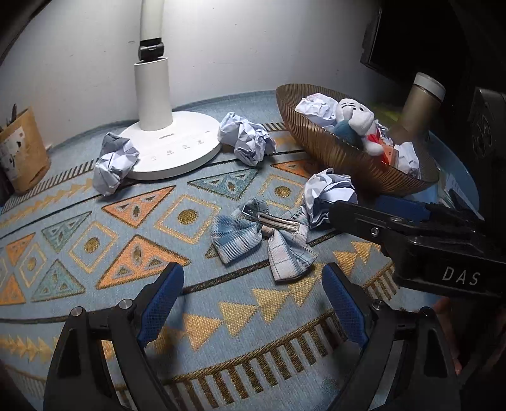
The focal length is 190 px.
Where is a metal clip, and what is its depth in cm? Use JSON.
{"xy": [278, 223], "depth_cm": 15.8}
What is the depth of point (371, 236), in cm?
8.7
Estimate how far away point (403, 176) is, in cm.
13.7
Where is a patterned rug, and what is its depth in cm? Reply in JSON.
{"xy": [241, 341], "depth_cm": 10.8}
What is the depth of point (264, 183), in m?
0.208
